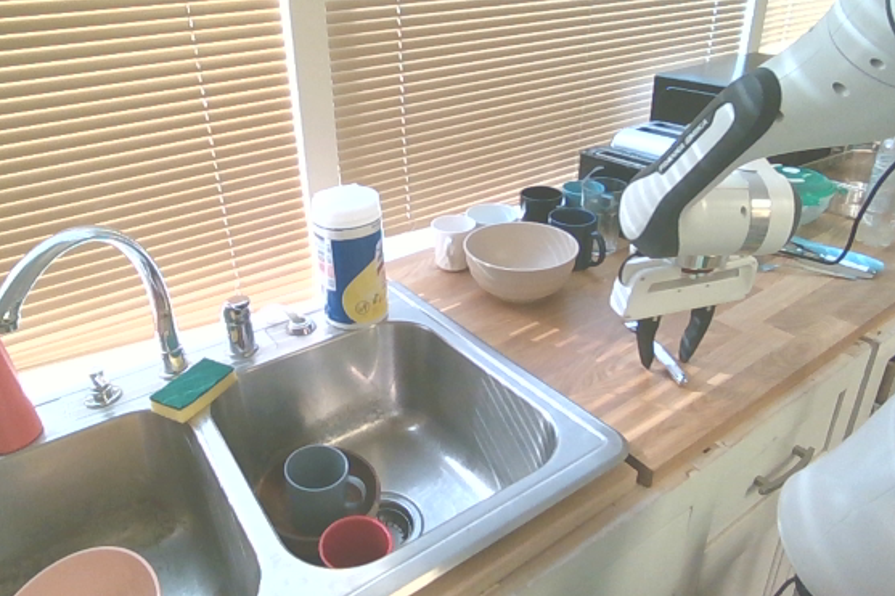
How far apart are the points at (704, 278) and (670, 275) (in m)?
0.059
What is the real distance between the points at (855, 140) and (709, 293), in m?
0.365
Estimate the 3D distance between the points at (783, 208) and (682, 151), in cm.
14.0
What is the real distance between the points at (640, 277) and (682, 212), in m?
0.172
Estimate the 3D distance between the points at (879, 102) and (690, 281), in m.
0.391
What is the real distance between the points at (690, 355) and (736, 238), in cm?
29.4
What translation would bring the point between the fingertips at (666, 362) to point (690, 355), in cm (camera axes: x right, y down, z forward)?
3.3, -0.9, -0.2
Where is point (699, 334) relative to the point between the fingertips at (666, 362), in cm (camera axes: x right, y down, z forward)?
3.7, -4.2, -2.1
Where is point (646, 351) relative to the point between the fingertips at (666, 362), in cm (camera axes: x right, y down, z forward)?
-4.2, -2.3, -3.7
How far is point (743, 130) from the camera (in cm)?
53.6
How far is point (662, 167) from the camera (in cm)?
64.1
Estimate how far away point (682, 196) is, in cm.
61.6
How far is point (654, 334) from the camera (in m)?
0.852
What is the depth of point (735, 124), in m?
0.542
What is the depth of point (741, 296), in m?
0.857
